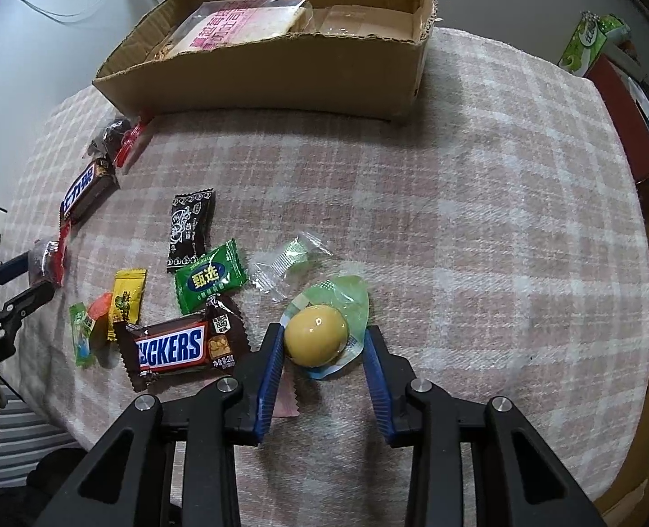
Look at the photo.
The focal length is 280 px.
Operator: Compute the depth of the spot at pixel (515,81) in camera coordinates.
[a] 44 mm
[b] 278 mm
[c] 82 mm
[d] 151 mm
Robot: d
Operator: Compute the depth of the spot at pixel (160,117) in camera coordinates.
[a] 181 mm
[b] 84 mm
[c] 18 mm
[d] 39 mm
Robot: a
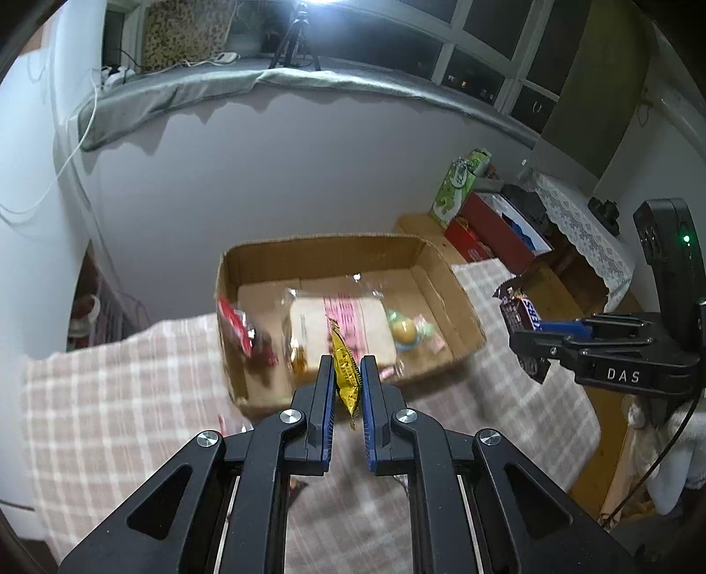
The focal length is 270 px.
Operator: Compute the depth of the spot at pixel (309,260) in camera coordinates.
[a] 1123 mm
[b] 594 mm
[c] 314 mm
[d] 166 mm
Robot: c
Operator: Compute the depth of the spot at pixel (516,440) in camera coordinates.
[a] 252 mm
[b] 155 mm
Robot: a
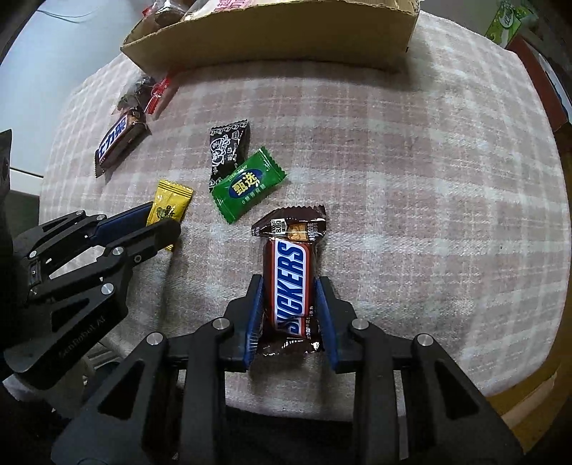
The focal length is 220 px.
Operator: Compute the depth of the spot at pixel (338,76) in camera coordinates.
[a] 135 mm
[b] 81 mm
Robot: a
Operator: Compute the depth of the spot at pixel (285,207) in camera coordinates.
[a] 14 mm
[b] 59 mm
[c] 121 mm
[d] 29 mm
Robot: c
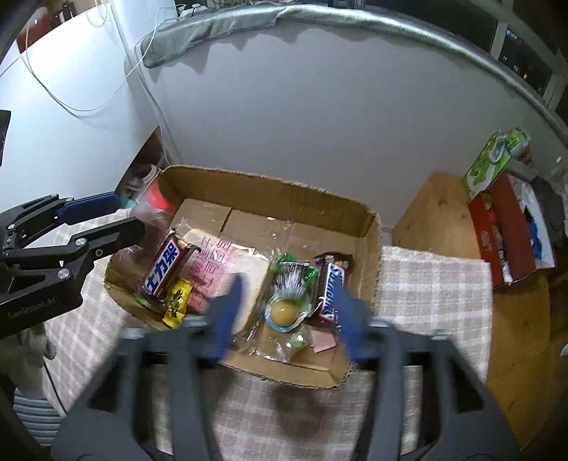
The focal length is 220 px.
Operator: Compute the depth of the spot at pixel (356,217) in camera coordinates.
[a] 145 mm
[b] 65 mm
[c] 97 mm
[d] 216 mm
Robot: d
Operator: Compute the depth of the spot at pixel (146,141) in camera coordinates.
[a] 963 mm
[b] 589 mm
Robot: b
